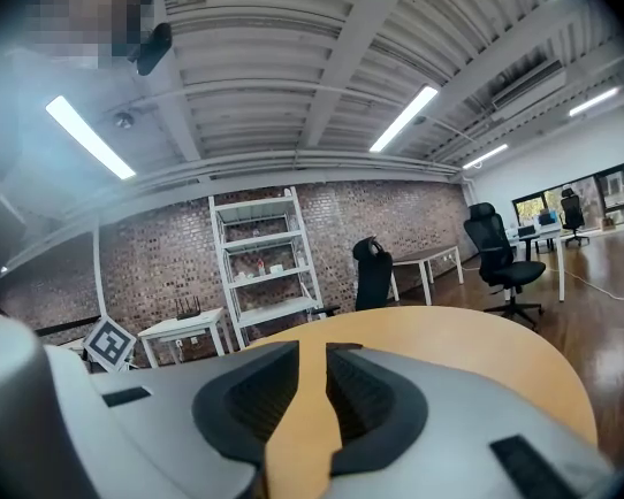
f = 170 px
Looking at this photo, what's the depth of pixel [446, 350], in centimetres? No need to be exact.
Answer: About 31 cm.
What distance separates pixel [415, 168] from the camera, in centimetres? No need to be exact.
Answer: About 310 cm.
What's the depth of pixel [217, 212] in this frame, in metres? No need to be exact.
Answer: About 1.73 m.
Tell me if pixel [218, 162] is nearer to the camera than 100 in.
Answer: Yes.
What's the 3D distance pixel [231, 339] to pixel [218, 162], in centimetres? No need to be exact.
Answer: About 226 cm.
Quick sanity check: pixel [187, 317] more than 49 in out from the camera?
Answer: Yes.
